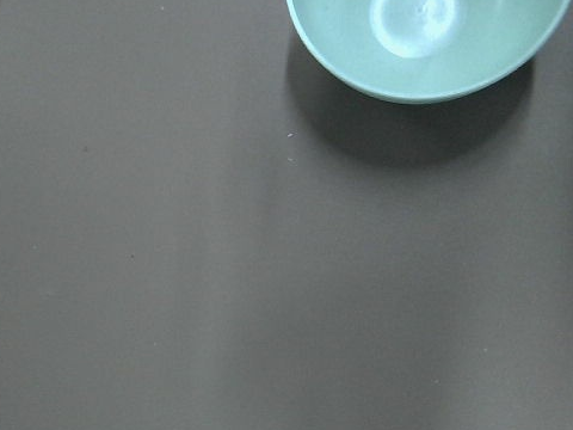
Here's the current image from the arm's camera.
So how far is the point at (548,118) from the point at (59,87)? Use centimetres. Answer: About 29.6 cm
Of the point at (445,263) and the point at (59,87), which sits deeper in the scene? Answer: The point at (59,87)
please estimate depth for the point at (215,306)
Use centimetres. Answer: About 32.5 cm
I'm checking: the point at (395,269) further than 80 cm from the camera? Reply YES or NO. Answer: NO
